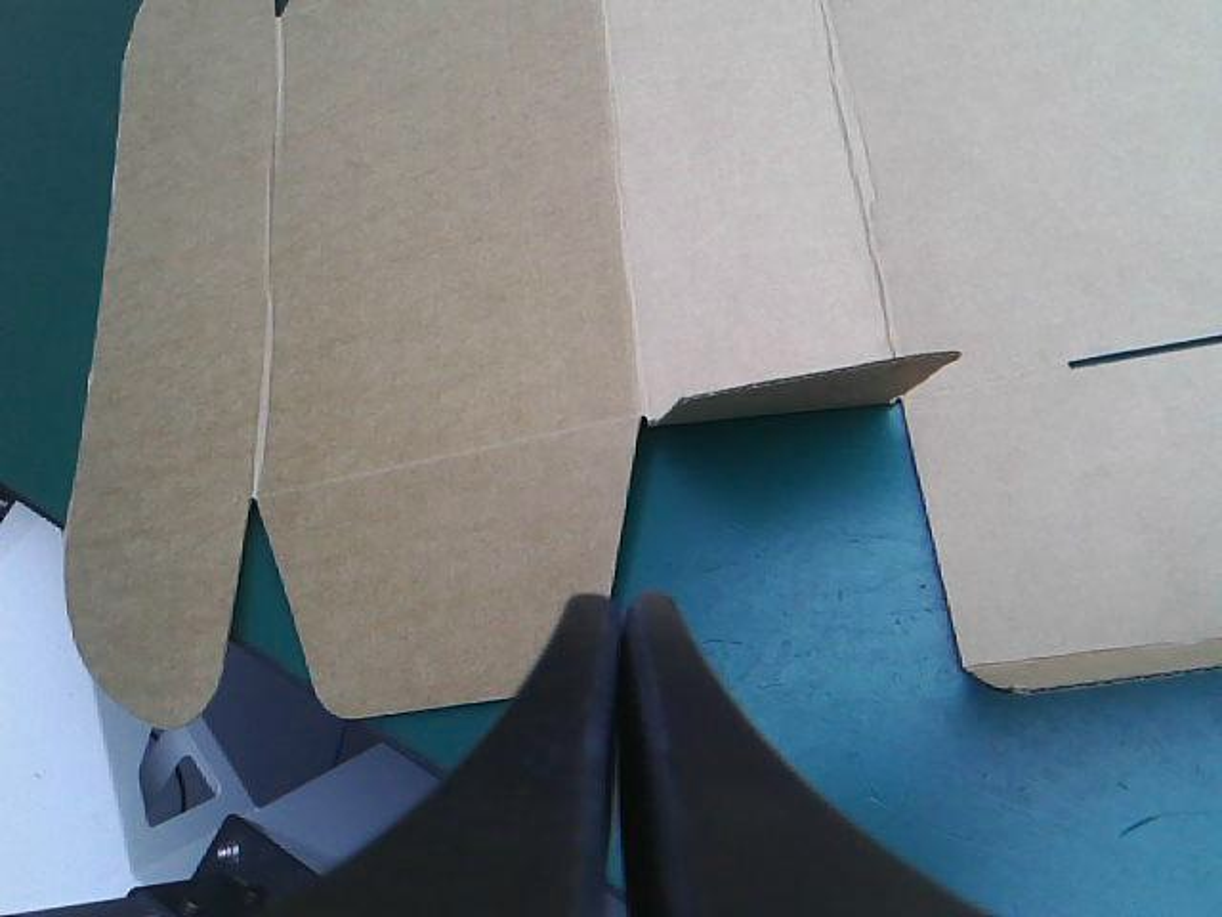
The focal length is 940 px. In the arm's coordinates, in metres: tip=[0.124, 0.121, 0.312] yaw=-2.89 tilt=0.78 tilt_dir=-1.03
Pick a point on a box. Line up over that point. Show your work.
Box: pixel (461, 287)
Where the gripper would land: (785, 743)
Offset right in the picture ≈ -0.133 m
Offset up in the picture ≈ 0.192 m
Picture right, in the arm's axes = (cos(yaw), sin(yaw)) = (cos(-2.89), sin(-2.89)) = (-0.969, -0.249)
Picture up, in the arm's axes = (-sin(yaw), cos(yaw)) = (0.249, -0.969)
Move = offset right * picture right + offset up * picture up = -0.133 * (-0.969, -0.249) + 0.192 * (0.249, -0.969) = (0.177, -0.153) m
New position = tip + move = (0.124, 0.121) + (0.177, -0.153) = (0.301, -0.032) m
Length of the move = sqrt(0.177^2 + (-0.153)^2) = 0.234 m
Lined up already (within 0.02 m)? 0.234 >= 0.02, so no
